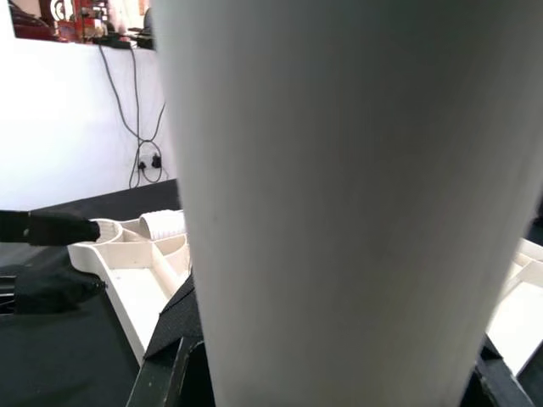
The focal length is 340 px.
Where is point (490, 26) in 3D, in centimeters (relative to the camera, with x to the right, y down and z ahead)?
(2.4, -1.9, 3.7)

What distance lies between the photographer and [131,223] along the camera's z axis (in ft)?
1.16

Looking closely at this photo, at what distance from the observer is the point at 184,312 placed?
7.3cm

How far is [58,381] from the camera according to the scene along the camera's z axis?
0.794 ft

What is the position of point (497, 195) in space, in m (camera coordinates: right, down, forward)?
(0.030, -0.001, 0.046)

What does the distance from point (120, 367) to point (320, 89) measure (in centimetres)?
28.4

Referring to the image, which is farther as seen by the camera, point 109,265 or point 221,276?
point 109,265

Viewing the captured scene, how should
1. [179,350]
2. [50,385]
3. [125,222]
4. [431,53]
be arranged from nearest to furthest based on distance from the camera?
[431,53] < [179,350] < [50,385] < [125,222]

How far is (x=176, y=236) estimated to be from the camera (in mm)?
355

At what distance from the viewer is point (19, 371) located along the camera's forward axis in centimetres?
24.6

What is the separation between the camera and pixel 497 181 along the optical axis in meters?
0.04

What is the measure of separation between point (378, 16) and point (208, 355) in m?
0.06

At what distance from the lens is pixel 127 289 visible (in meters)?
0.30

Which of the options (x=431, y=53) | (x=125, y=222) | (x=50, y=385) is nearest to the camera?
(x=431, y=53)

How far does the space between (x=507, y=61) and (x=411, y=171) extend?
0.63 inches

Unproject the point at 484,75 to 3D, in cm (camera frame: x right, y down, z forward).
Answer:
(2.4, -1.4, 4.0)

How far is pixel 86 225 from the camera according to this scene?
268 millimetres

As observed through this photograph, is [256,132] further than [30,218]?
No

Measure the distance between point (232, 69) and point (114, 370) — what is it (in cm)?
27.9

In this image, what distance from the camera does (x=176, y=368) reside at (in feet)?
0.20

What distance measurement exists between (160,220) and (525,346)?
35.4 centimetres

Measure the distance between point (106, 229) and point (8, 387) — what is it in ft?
0.46
